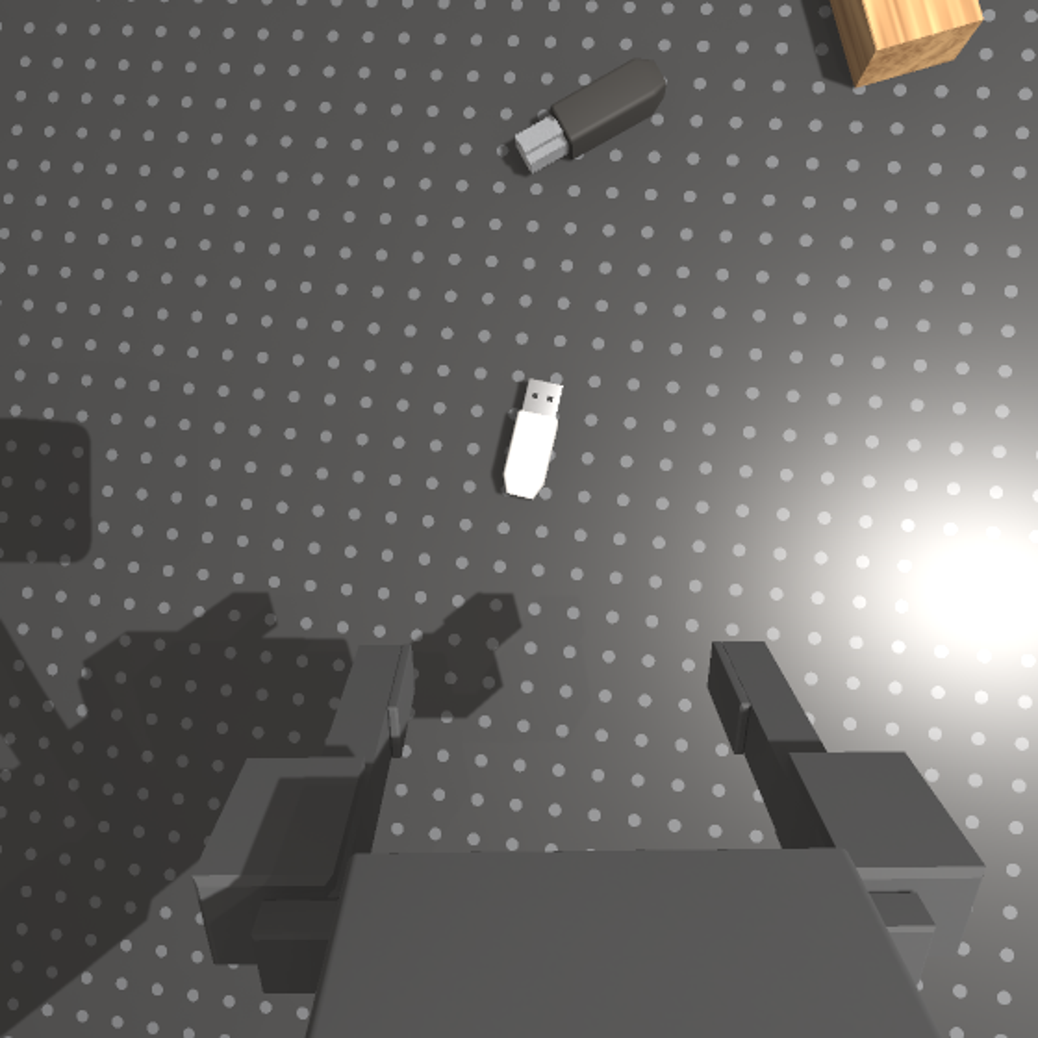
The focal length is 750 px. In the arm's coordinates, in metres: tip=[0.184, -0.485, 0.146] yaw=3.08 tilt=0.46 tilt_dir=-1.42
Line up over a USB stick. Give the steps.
USB stick: pixel (532, 440)
Spot straight below the gripper: (573, 622)
Gap right in the picture ≈ -0.013 m
Gap up in the picture ≈ 0.063 m
Picture right, in the arm's axes = (cos(yaw), sin(yaw)) = (cos(3.08), sin(3.08)) = (-0.998, 0.062)
Picture up, in the arm's axes = (-sin(yaw), cos(yaw)) = (-0.062, -0.998)
Move = gap right · picture right + gap up · picture up = -0.013 · (-0.998, 0.062) + 0.063 · (-0.062, -0.998) = (0.009, -0.064) m
Target = tip + move = (0.184, -0.485) + (0.009, -0.064) = (0.193, -0.549) m
Distance to move = √(0.009² + (-0.064)²) = 0.065 m
Already lined up (within 0.02 m)? 0.065 ≥ 0.02, so no
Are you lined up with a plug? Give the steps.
Plug: pixel (594, 113)
Spot straight below the gripper: (573, 622)
Gap right in the picture ≈ 0.009 m
Gap up in the picture ≈ 0.173 m
Picture right, in the arm's axes = (cos(yaw), sin(yaw)) = (cos(3.08), sin(3.08)) = (-0.998, 0.062)
Picture up, in the arm's axes = (-sin(yaw), cos(yaw)) = (-0.062, -0.998)
Move = gap right · picture right + gap up · picture up = 0.009 · (-0.998, 0.062) + 0.173 · (-0.062, -0.998) = (-0.020, -0.172) m
Target = tip + move = (0.184, -0.485) + (-0.020, -0.172) = (0.164, -0.657) m
Distance to move = √((-0.020)² + (-0.172)²) = 0.173 m
Lined up (within 0.02 m)? 0.173 ≥ 0.02, so no
